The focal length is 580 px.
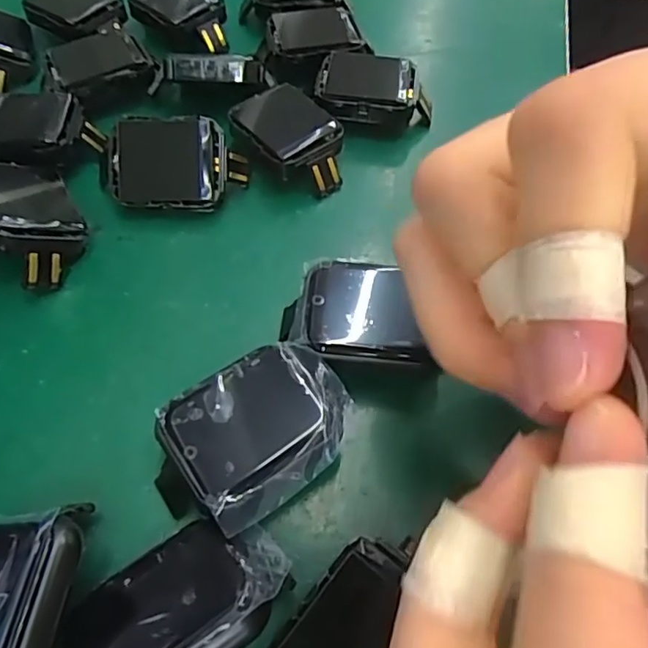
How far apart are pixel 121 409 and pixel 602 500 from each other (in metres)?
0.136

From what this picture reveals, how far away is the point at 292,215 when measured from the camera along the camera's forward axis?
0.698ft

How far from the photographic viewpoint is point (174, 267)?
0.653 ft

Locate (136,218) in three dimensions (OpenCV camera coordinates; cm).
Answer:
(-6.8, -3.9, 20.9)

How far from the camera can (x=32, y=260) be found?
183mm

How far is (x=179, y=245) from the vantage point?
204 millimetres

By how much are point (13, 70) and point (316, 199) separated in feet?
0.466

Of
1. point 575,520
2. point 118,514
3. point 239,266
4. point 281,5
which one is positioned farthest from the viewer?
point 281,5

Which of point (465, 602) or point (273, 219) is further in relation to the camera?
point (273, 219)

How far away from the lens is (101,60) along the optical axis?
233 mm

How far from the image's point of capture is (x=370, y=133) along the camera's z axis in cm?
23.3

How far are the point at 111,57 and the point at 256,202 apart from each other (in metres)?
0.091

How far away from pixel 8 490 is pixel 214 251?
0.096 meters

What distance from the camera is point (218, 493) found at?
14.0cm

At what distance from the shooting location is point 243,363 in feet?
0.526

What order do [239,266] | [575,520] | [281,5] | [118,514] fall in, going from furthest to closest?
[281,5]
[239,266]
[118,514]
[575,520]

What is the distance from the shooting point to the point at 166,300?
191 millimetres

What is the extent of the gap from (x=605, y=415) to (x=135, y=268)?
160mm

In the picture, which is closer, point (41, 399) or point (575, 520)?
point (575, 520)

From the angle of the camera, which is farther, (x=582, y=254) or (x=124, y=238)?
(x=124, y=238)

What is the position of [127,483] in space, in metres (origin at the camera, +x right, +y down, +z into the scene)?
(-0.054, 0.043, 0.159)

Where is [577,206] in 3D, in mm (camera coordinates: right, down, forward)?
(38, -17, 85)

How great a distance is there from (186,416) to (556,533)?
101 mm
